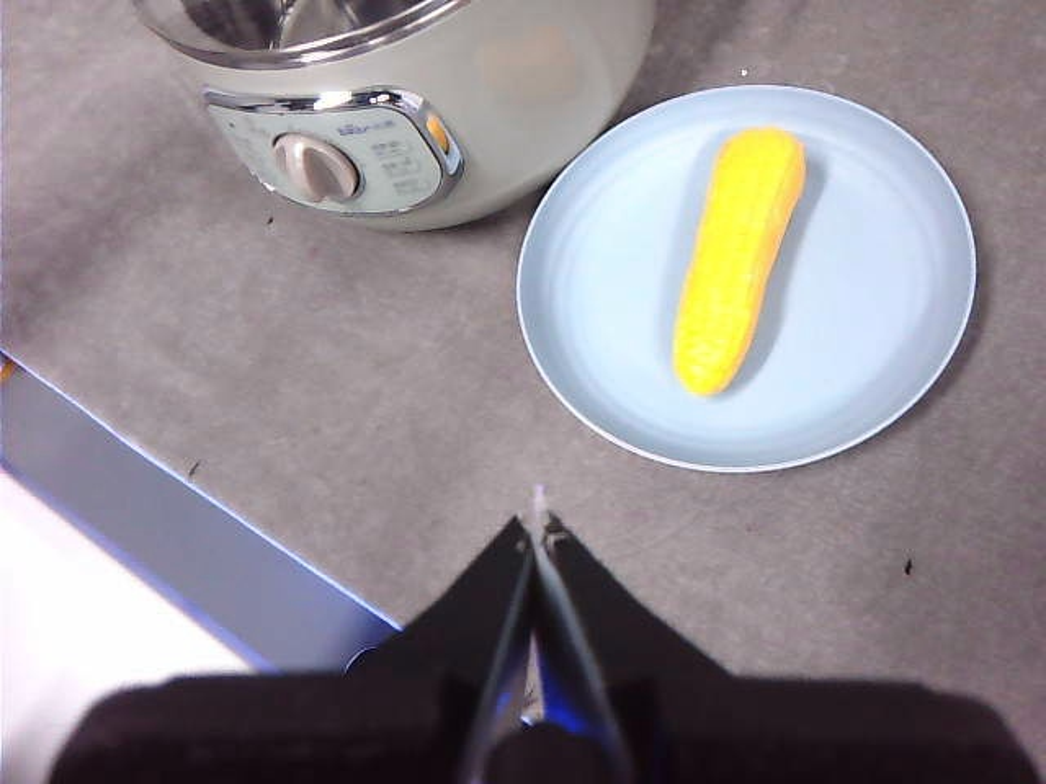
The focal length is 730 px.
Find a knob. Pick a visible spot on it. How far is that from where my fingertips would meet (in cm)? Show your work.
Where the fingertips would meet: at (535, 531), depth ≈ 13.4 cm
Knob: at (321, 172), depth ≈ 34.1 cm
Ahead = object depth − fingertip depth = 34.1 − 13.4 = 20.7 cm
Right of the fingertips ≈ -9.9 cm
Down from the fingertips ≈ -12.6 cm
Straight-line distance = √(ahead² + right² + down²) = √(20.7² + (-9.9)² + (-12.6)²) = 26.2 cm
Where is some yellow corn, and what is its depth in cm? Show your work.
Location: (760, 167)
Edge pixels: (691, 391), (773, 128)
Apparent size = √((773 − 691)² + (391 − 128)²) = 275 px
True size ≈ 13.0 cm
Distance = focal length × true size / apparent size = 730 × 13.0 / 275 = 34.5 cm
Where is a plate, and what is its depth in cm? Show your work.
Location: (870, 289)
Edge pixels: (518, 278), (974, 278)
Apparent size = 974 − 518 = 456 px
True size ≈ 19.8 cm
Distance = focal length × true size / apparent size = 730 × 19.8 / 456 = 31.7 cm
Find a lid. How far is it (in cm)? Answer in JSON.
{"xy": [234, 33], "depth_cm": 36.8}
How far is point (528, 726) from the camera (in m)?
0.075
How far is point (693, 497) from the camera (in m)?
0.322
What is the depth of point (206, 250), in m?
0.453
